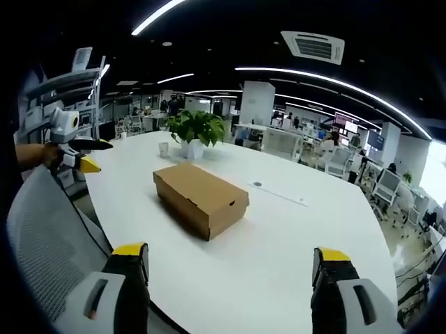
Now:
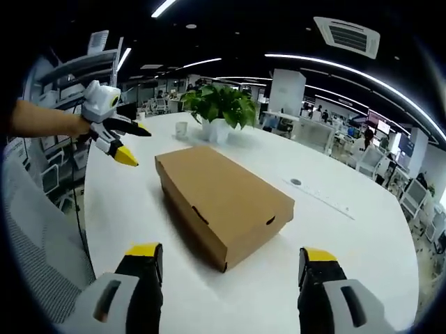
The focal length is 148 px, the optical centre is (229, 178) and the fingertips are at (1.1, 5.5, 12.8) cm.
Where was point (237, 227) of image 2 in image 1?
[213, 206]
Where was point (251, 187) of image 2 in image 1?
[220, 186]
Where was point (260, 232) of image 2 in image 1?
[228, 210]
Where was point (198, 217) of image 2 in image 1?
[190, 203]
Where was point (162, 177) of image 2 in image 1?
[158, 186]
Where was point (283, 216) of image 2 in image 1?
[242, 202]
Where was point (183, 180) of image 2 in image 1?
[178, 185]
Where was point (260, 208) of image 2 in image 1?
[225, 196]
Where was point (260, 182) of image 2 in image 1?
[225, 183]
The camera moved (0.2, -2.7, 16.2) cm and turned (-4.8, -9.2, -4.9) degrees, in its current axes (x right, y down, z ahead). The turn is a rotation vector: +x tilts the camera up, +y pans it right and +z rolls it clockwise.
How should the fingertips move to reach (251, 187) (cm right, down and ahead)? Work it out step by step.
Same point in image 1: (220, 186)
Lens distortion: small
With the camera's turn undone = (220, 186) rotated by (4.8, 9.2, 4.9) degrees = (244, 174)
Disparity in y = 174 - 187 = -13 px
Pixels from centre = 174 - 178 = -4 px
Depth = (focal length * move down - pixels from centre * move ahead) / disparity = (148 * (-2.7) - (-4) * 16.2) / (-13) = (-399.6 - (-64.8)) / (-13) = -334.8 / (-13) = 25.8 cm
Right of the camera = (x - centre x) * depth / focal length = (251 - 229) * 25.8 / 148 = 3.8 cm
Down from the camera = (y - centre y) * depth / focal length = (187 - 178) * 25.8 / 148 = 1.6 cm
From the fingertips = (right, down, depth) - fingertips = (3.8, 1.6, 25.8) - (1.1, 5.5, 12.8) = (2.7, -3.9, 13.0) cm
Between the fingers? no
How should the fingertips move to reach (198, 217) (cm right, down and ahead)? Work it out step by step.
Same point in image 1: (190, 203)
Lens distortion: small
With the camera's turn undone = (190, 203) rotated by (4.8, 9.2, 4.9) degrees = (213, 188)
Disparity in y = 188 - 217 = -29 px
Pixels from centre = 188 - 178 = 10 px
Depth = (focal length * move down - pixels from centre * move ahead) / disparity = (148 * (-2.7) - 10 * 16.2) / (-29) = (-399.6 - 162) / (-29) = -561.6 / (-29) = 19.4 cm
Right of the camera ~ -4.3 cm
Down from the camera ~ 5.3 cm
From the fingertips = (right, down, depth) - fingertips = (-4.3, 5.3, 19.4) - (1.1, 5.5, 12.8) = (-5.4, -0.2, 6.6) cm
Between the fingers? no
